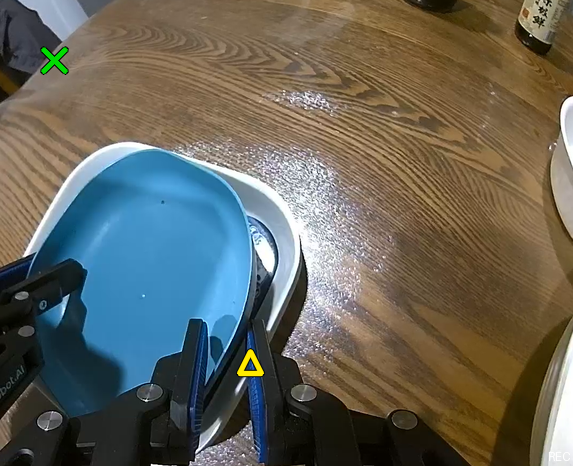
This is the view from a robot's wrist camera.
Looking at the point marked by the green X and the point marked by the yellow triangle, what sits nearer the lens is the point marked by the yellow triangle.
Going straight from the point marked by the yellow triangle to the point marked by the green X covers 39.3 centimeters.
